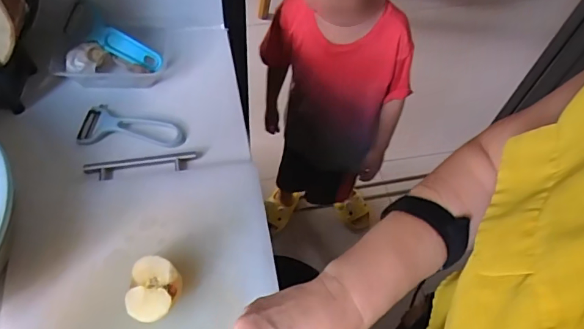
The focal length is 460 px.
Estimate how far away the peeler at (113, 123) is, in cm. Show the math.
Edge pixels: (78, 130), (186, 133)
Real size ≈ 15.0 cm
Apparent size = √((186 - 78)² + (133 - 130)²) = 108 px
Depth = focal length · real size / apparent size = 460 · 15.0 / 108 = 63.9 cm
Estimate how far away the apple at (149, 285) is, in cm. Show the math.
Edge pixels: (153, 255), (153, 322)
Real size ≈ 7.2 cm
Apparent size = 322 - 255 = 67 px
Depth = focal length · real size / apparent size = 460 · 7.2 / 67 = 49.4 cm
